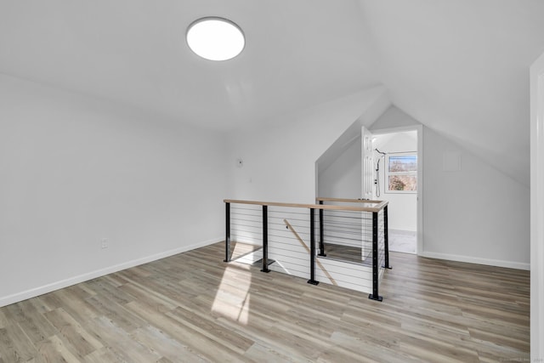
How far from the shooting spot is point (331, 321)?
1.88 m

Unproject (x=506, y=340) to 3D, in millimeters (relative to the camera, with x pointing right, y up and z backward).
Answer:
(1622, -1101, -1628)

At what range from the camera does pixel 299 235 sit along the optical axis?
11.9 ft

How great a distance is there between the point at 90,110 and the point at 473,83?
3677 mm

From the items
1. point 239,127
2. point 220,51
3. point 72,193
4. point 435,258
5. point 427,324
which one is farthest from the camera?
point 239,127

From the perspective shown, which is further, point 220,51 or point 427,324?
point 220,51

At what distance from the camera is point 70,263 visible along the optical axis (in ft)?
8.55

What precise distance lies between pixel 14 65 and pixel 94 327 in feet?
7.82

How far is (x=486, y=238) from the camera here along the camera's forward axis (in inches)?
122

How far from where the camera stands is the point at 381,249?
313 centimetres

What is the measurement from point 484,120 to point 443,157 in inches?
59.7

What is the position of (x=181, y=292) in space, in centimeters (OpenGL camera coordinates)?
(-93, -114, -242)

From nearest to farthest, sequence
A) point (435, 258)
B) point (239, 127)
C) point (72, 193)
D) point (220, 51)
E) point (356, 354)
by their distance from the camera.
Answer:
point (356, 354) < point (220, 51) < point (72, 193) < point (435, 258) < point (239, 127)

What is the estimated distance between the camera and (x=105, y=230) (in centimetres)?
289

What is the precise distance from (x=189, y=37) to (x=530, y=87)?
7.36 feet

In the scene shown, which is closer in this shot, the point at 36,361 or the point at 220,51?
the point at 36,361

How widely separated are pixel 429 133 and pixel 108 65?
406 centimetres

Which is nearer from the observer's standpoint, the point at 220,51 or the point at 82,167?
the point at 220,51

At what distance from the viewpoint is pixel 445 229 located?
10.9ft

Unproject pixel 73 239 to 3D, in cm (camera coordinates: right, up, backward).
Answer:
(-222, -65, -262)

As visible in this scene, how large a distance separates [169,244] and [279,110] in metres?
2.63

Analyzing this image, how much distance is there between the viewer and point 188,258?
348 cm

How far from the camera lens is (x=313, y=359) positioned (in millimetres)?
1491
